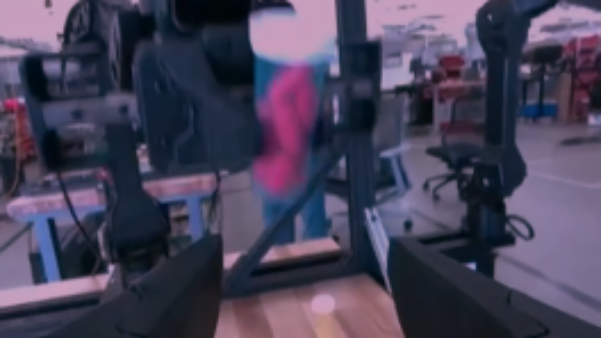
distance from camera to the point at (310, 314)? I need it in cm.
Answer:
roughly 58.2 cm
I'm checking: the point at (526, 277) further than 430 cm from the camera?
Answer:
no
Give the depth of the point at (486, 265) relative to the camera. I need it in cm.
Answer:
roughly 73.5 cm
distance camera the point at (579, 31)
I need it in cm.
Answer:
roughly 479.3 cm
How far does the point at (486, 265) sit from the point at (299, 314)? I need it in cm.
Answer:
roughly 36.2 cm
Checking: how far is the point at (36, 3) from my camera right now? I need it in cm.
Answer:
roughly 431.9 cm
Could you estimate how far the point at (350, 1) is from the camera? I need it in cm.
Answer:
roughly 61.0 cm
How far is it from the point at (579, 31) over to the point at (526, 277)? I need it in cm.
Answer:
roughly 368.5 cm
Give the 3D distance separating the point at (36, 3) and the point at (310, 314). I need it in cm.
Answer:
roughly 511.6 cm
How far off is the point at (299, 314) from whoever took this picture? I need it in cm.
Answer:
roughly 58.4 cm
